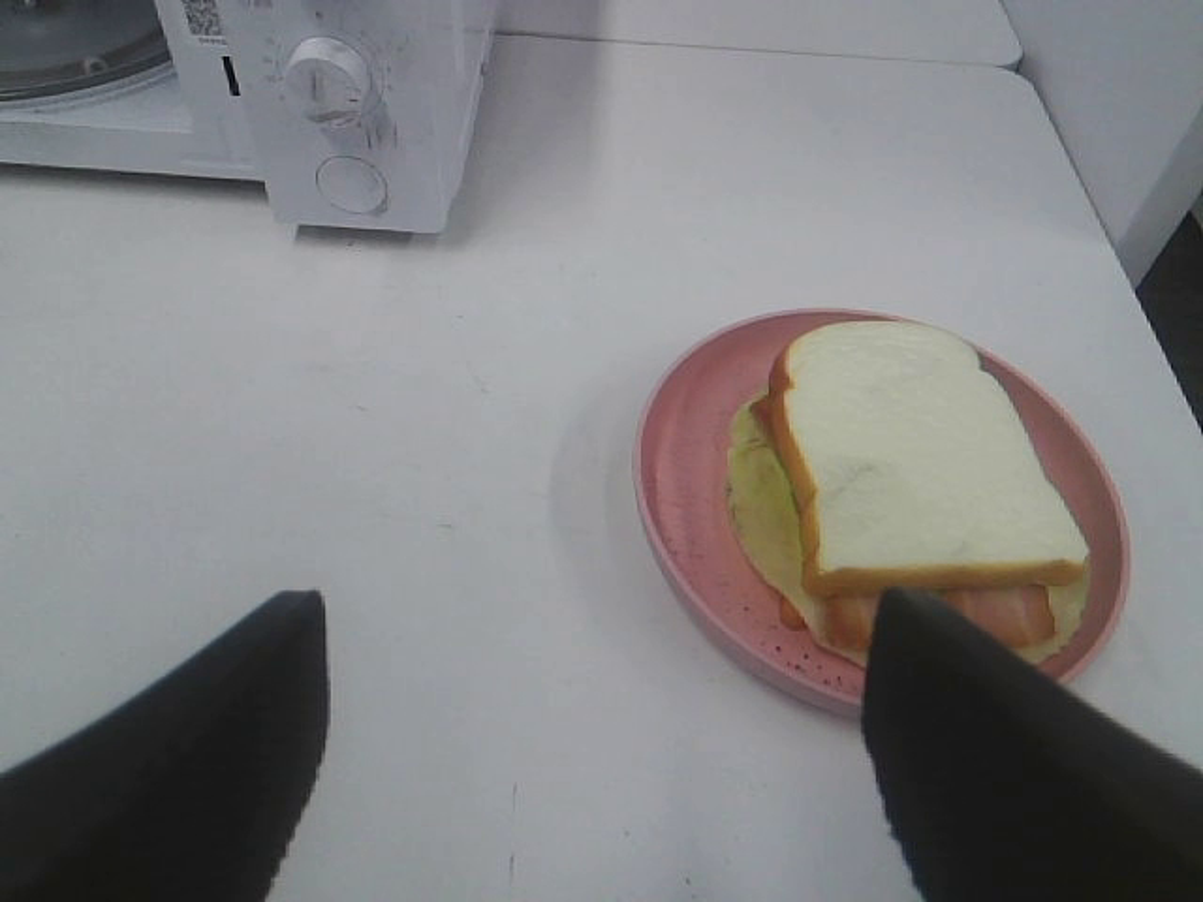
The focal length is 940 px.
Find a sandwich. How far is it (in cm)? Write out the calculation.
Pixel: (884, 465)
Endpoints: (768, 580), (1029, 439)
Span in the image = √((1029 - 768)² + (580 - 439)²) = 297 px
True span ≈ 12.7 cm
Depth = focal length · true span / span in the image = 940 · 12.7 / 297 = 40.2 cm
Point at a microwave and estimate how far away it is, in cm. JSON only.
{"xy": [331, 102], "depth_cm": 43.6}
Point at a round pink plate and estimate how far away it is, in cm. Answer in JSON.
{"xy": [696, 403], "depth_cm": 44.9}
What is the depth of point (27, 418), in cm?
44.3
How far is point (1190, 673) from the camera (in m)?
0.392
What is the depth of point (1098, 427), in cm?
47.3
